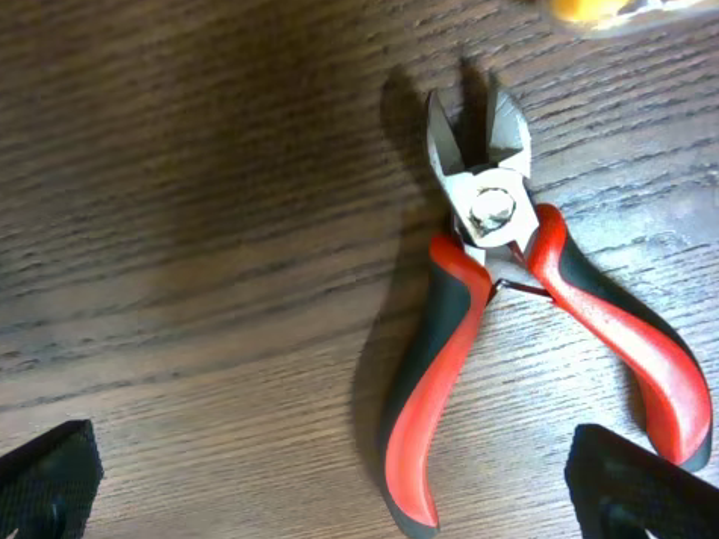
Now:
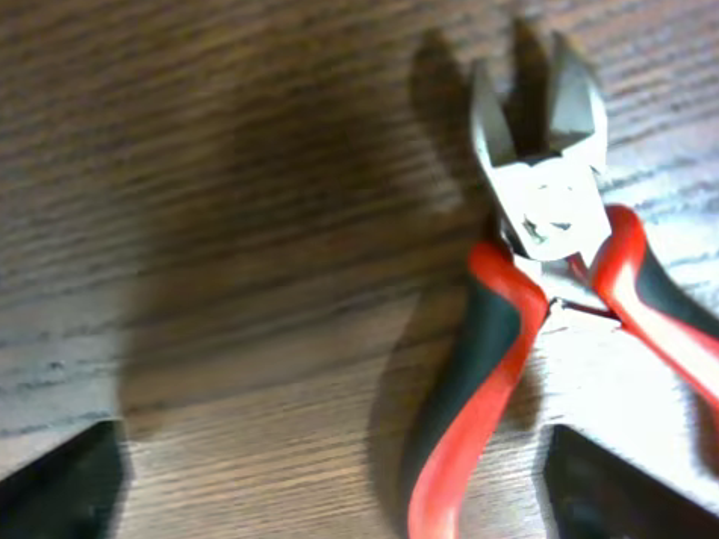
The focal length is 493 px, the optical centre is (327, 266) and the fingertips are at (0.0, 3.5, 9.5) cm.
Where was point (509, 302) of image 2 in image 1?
[462, 283]
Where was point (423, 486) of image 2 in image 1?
[396, 439]
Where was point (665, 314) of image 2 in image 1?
[584, 291]
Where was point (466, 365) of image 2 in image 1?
[429, 337]
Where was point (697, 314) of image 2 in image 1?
[614, 292]
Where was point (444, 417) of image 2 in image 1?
[412, 379]
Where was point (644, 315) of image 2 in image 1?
[568, 292]
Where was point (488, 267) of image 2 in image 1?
[444, 254]
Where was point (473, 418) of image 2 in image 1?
[435, 379]
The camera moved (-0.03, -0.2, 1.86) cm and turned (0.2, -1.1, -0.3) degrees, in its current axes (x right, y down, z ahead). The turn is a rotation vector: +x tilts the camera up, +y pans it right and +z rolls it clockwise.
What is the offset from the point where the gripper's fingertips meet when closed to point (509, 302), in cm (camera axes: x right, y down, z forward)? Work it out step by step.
In image 1: (462, 283)
Lens distortion: small
Corrected for the turn = (462, 283) rotated by (-0.2, 1.1, 0.3) degrees = (472, 286)
Disparity in x = 472 - 509 = -37 px
Pixels from centre = 472 - 327 = 145 px
Depth = (focal length * move right - pixels from centre * move ahead) / disparity = (493 * (-0.03) - 145 * 1.86) / (-37) = (-14.79 - 269.7) / (-37) = -284.49 / (-37) = 7.7 cm
Right of the camera = (x - centre x) * depth / focal length = (509 - 327) * 7.7 / 493 = 2.8 cm
Down from the camera = (y - centre y) * depth / focal length = (302 - 266) * 7.7 / 493 = 0.6 cm
Offset = (right, down, depth) - fingertips = (2.8, 0.6, 7.7) - (0.0, 3.5, 9.5) = (2.8, -2.9, -1.8) cm
Between the fingers? no
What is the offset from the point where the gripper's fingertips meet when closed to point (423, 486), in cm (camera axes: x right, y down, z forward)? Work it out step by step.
In image 1: (396, 439)
Lens distortion: small
Corrected for the turn = (396, 439) rotated by (-0.2, 1.1, 0.3) degrees = (405, 442)
Disparity in y = 442 - 486 = -44 px
Pixels from centre = 442 - 266 = 176 px
Depth = (focal length * move down - pixels from centre * move ahead) / disparity = (493 * (-0.2) - 176 * 1.86) / (-44) = (-98.6 - 327.36) / (-44) = -425.96 / (-44) = 9.7 cm
Right of the camera = (x - centre x) * depth / focal length = (423 - 327) * 9.7 / 493 = 1.9 cm
Down from the camera = (y - centre y) * depth / focal length = (486 - 266) * 9.7 / 493 = 4.3 cm
Offset = (right, down, depth) - fingertips = (1.9, 4.3, 9.7) - (0.0, 3.5, 9.5) = (1.9, 0.8, 0.2) cm
Between the fingers? yes
